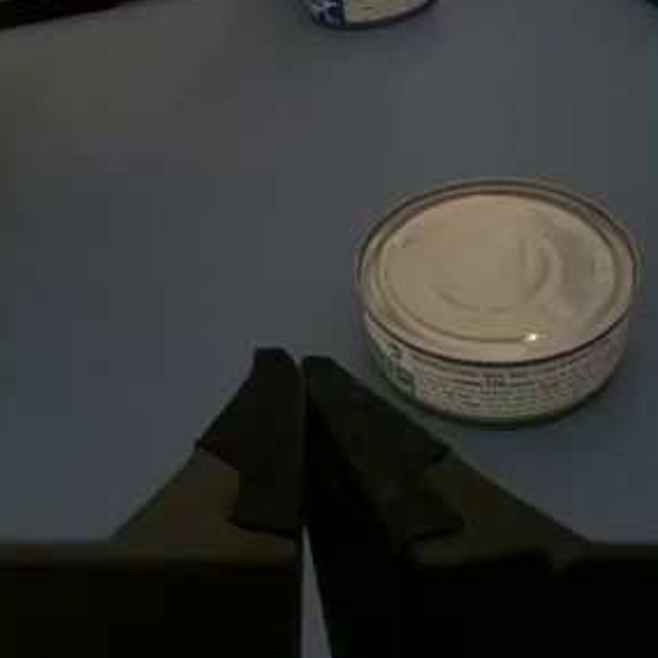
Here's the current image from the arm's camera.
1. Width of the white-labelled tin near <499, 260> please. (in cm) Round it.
8 cm.
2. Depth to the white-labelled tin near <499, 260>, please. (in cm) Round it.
24 cm.
